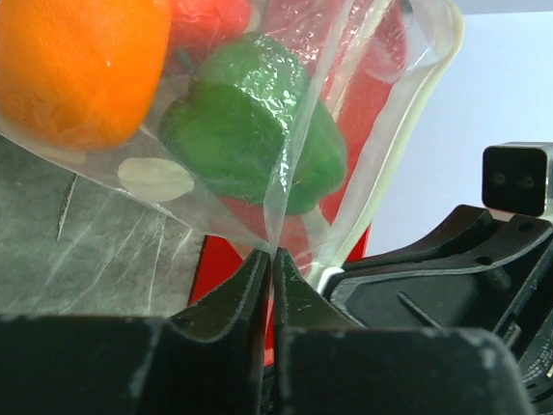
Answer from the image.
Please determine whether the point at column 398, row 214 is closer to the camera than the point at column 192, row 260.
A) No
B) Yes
A
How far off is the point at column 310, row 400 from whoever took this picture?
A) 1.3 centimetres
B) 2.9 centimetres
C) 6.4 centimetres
B
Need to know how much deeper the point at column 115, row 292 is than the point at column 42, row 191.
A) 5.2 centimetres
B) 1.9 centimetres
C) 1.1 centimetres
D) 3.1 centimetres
A
